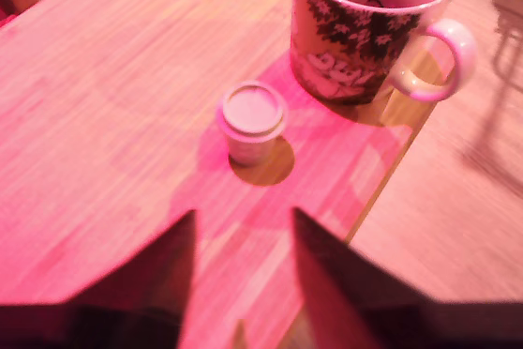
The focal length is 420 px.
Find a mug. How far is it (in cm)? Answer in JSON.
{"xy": [364, 12], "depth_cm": 19.5}
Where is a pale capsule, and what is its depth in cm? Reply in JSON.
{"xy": [252, 120], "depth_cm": 20.9}
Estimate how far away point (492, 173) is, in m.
1.043
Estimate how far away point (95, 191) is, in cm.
23.2
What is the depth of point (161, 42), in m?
0.293
